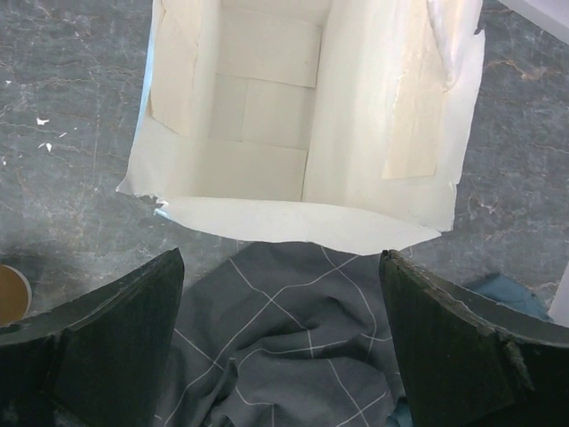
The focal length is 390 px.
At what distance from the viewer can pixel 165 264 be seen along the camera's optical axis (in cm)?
12.6

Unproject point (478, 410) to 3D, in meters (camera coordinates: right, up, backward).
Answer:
(0.038, -0.038, -0.074)

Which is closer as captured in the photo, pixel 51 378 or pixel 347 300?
pixel 51 378

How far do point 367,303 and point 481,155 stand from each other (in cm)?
22.3

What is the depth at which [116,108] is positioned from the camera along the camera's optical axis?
380 millimetres

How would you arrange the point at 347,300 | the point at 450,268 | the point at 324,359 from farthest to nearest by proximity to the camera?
the point at 450,268, the point at 347,300, the point at 324,359

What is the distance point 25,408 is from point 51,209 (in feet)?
1.193

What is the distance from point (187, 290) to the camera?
1.289 ft

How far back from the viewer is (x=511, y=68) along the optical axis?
1.490ft

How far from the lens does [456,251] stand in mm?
443

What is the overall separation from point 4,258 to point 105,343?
0.362 meters

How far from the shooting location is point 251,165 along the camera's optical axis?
40.2 centimetres

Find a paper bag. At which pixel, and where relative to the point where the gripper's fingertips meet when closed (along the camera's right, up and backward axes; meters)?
(266, 116), offset (-0.017, 0.119, -0.254)

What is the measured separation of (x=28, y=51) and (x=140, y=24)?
107 mm

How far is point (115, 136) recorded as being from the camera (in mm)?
380

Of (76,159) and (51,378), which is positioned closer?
(51,378)

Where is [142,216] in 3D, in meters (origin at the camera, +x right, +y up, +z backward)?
(-0.142, -0.003, -0.385)

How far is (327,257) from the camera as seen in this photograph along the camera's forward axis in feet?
1.322

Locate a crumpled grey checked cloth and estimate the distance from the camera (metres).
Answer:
[282, 347], 0.364 metres
